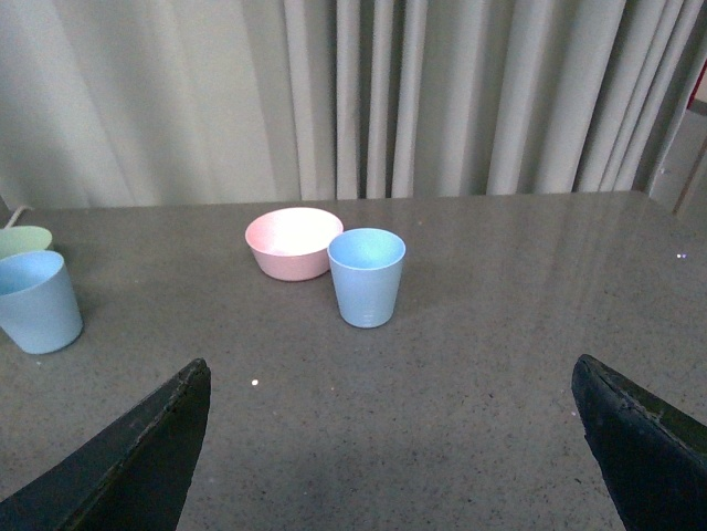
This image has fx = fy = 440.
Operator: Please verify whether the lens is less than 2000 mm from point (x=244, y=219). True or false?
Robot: True
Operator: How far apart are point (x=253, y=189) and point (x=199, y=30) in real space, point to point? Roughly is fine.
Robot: 234 mm
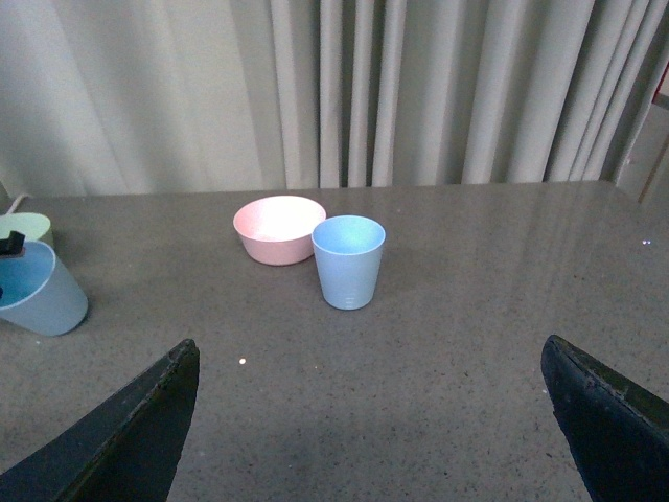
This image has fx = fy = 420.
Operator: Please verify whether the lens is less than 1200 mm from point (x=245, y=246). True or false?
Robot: True
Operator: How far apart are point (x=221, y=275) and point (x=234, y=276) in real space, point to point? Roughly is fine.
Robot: 18 mm
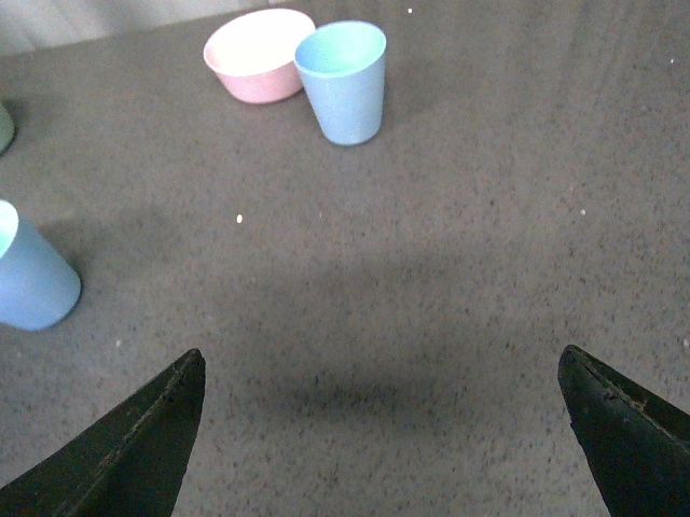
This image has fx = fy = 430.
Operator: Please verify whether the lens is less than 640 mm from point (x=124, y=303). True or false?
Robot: True
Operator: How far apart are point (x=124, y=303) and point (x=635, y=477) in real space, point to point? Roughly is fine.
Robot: 343 mm
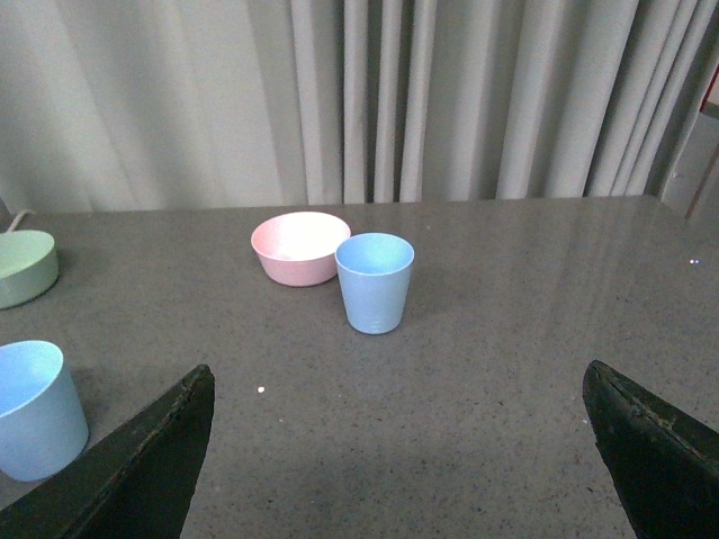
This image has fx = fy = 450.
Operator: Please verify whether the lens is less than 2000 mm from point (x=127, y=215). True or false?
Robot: True
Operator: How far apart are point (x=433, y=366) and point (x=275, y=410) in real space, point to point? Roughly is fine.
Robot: 149 mm
